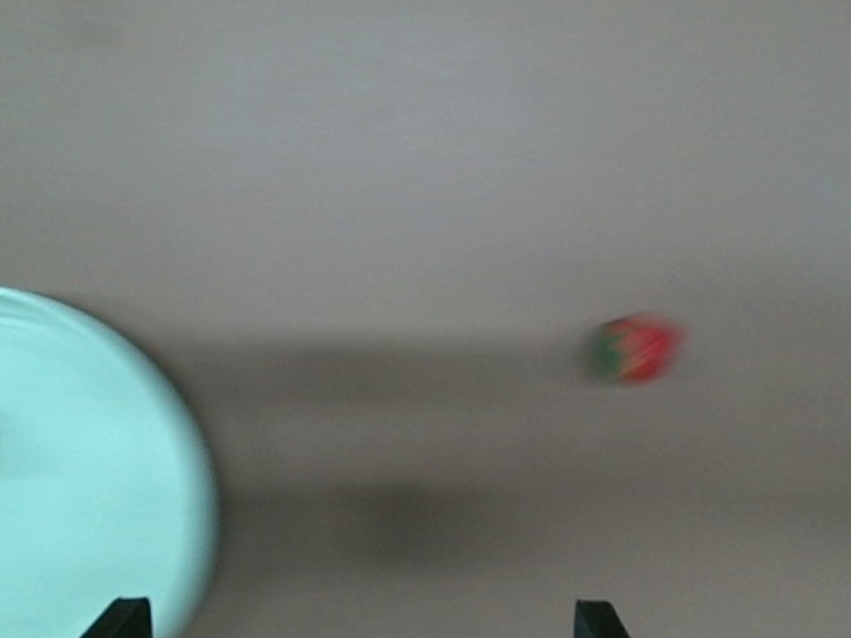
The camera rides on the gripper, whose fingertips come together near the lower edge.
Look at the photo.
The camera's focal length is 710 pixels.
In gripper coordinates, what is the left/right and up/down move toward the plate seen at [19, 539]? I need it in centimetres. left by 17.4 centimetres, down by 4.3 centimetres
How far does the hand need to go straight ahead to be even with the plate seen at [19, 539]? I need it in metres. 0.164 metres
